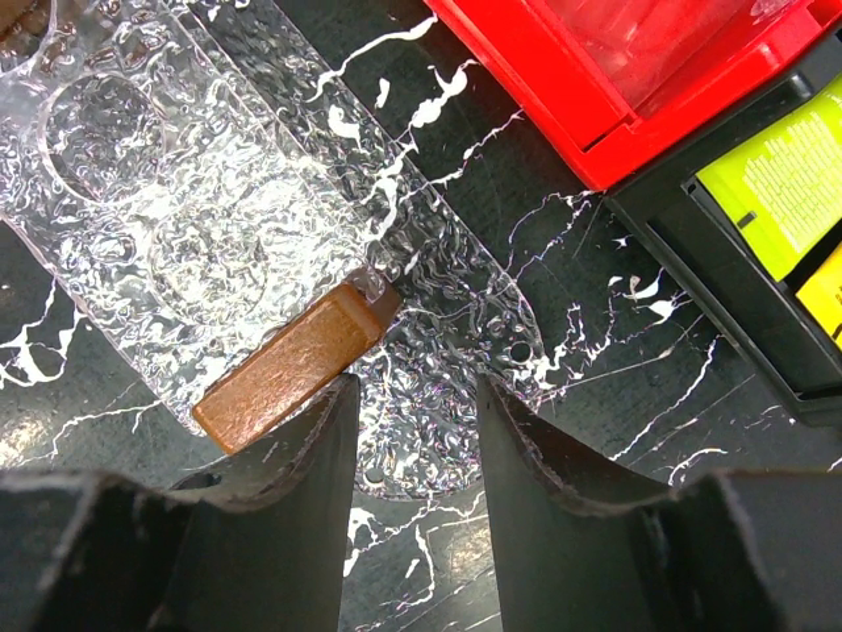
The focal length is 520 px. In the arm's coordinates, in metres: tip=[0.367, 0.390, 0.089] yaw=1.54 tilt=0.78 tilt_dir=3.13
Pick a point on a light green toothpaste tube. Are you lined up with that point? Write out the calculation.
Light green toothpaste tube: pixel (774, 184)
Going straight down, the gripper lands at: (426, 350)
Error right in the picture ≈ 0.115 m
Error up in the picture ≈ 0.061 m
Picture right, in the arm's axes = (cos(yaw), sin(yaw)) = (cos(1.54), sin(1.54)) = (0.031, 1.000)
Picture up, in the arm's axes = (-sin(yaw), cos(yaw)) = (-1.000, 0.031)
Move = error right · picture right + error up · picture up = 0.115 · (0.031, 1.000) + 0.061 · (-1.000, 0.031) = (-0.057, 0.117) m
Goal = tip + move = (0.367, 0.390) + (-0.057, 0.117) = (0.310, 0.507) m
Distance to move = √((-0.057)² + 0.117²) = 0.130 m
Lined up (within 0.02 m)? 0.130 ≥ 0.02, so no
